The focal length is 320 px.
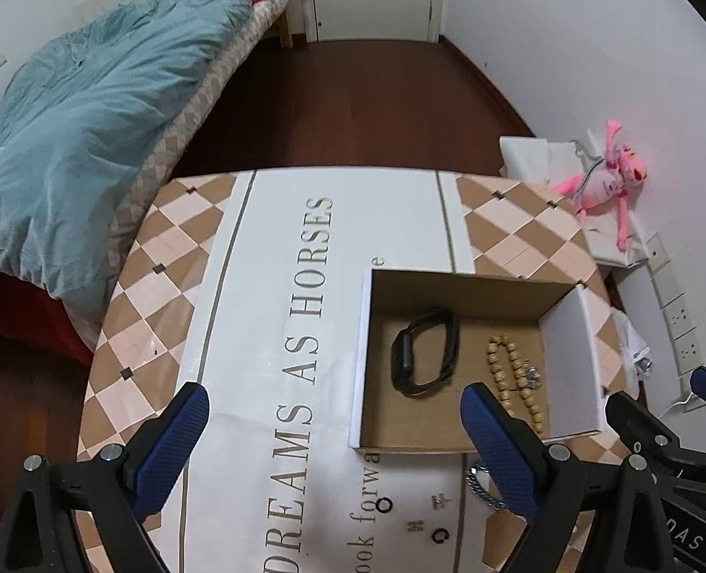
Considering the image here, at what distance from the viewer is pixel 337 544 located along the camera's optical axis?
0.186m

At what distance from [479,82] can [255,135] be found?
1240 millimetres

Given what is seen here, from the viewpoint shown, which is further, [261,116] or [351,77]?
[351,77]

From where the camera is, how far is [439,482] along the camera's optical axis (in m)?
0.211

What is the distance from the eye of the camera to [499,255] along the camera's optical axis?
314 millimetres

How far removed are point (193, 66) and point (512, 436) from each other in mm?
729

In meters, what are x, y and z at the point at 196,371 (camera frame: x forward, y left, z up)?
(0.253, 0.138, -0.075)

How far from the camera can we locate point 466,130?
1173 millimetres

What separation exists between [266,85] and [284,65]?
0.974 feet

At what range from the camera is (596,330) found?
26.9 centimetres

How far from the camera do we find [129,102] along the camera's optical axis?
0.333 metres

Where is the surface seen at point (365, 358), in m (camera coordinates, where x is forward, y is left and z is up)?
(0.189, -0.007, -0.043)

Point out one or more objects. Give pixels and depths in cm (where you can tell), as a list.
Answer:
- white lettered band (278, 304)
- black smart band (425, 354)
- thick silver chain (479, 489)
- open cardboard box (362, 356): 19.0 cm
- blue duvet (70, 148)
- wooden bead bracelet (513, 372)

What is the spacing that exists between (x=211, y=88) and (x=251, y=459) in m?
0.739

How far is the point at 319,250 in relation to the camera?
1.033 feet

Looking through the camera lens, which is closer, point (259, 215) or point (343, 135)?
point (259, 215)

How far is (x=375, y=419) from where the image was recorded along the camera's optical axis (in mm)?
236

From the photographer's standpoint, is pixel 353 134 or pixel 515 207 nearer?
pixel 515 207
